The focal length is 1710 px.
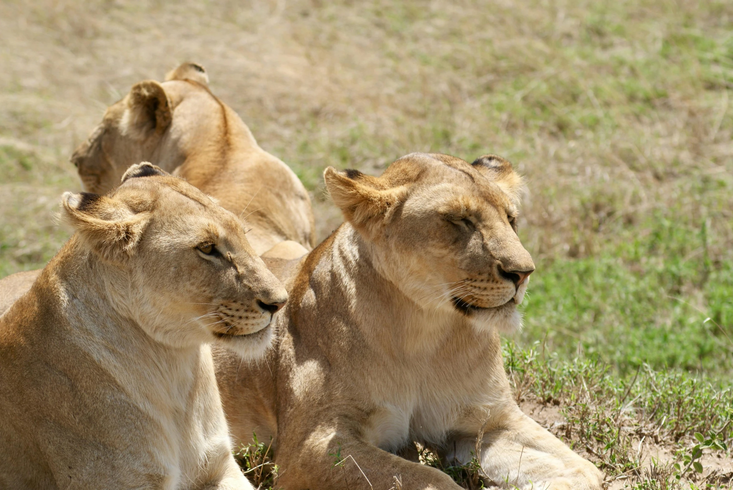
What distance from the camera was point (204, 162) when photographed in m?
12.1

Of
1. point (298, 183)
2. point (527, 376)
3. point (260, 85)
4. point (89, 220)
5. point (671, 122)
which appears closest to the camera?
point (89, 220)

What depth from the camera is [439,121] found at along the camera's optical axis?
19.0 metres

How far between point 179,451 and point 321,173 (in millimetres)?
11293

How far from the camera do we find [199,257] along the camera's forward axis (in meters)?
6.20

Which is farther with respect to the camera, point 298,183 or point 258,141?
point 258,141

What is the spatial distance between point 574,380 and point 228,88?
42.1ft

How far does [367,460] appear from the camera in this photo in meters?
6.93

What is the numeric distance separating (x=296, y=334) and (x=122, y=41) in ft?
56.4

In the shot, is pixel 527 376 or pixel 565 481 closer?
pixel 565 481

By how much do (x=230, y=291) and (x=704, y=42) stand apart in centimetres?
1504

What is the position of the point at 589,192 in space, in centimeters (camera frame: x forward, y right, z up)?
(1598, 208, 49)

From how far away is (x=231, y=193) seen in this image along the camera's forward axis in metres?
11.6

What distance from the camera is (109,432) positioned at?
247 inches

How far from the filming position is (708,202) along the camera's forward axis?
605 inches

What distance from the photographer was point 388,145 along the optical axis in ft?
60.0

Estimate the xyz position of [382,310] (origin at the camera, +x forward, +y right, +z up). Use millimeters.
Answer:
(7445, 68, -283)

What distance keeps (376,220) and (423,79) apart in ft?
45.1

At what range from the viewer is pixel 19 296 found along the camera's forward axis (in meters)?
8.60

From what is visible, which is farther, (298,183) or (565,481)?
(298,183)

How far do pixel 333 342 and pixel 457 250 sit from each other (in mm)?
973

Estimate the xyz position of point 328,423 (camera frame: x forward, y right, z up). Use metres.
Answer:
(7.21, -0.16, -0.75)

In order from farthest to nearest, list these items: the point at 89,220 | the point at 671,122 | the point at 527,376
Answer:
the point at 671,122
the point at 527,376
the point at 89,220
